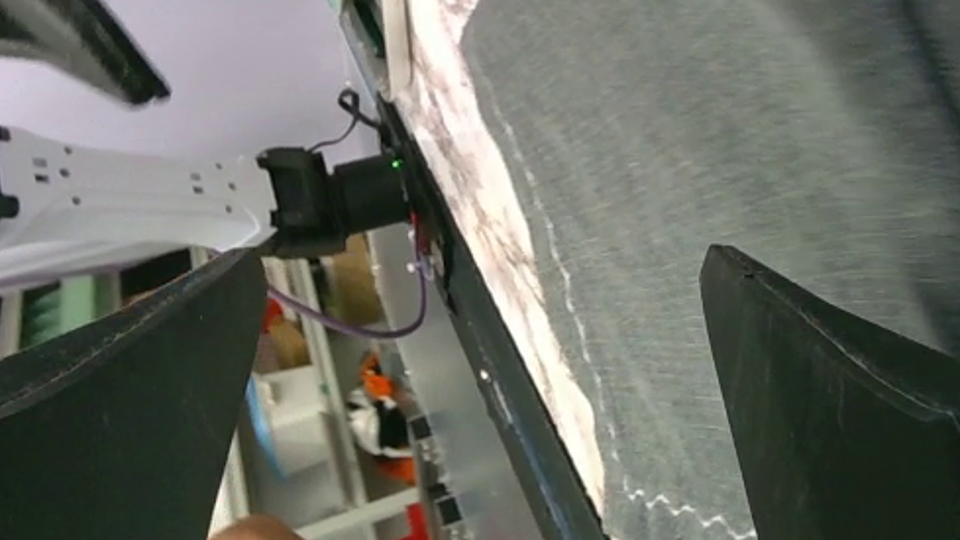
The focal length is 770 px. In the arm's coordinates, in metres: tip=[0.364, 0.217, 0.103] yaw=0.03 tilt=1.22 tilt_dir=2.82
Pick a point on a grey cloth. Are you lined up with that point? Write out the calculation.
Grey cloth: at (709, 59)
Going straight down, the gripper lands at: (823, 177)
Gap right in the image ~ -0.047 m
Gap up in the image ~ 0.010 m
Image right, in the arm's axes = (cos(yaw), sin(yaw)) = (cos(0.03), sin(0.03)) = (1.000, 0.030)
Image up, in the arm's axes = (-sin(yaw), cos(yaw)) = (-0.030, 1.000)
Move = gap right * image right + gap up * image up = -0.047 * (1.000, 0.030) + 0.010 * (-0.030, 1.000) = (-0.047, 0.009) m
New position = tip + move = (0.364, 0.217) + (-0.047, 0.009) = (0.317, 0.226) m
Distance to move = sqrt((-0.047)**2 + 0.009**2) = 0.048 m
Lined up (within 0.02 m)? 0.048 >= 0.02, so no
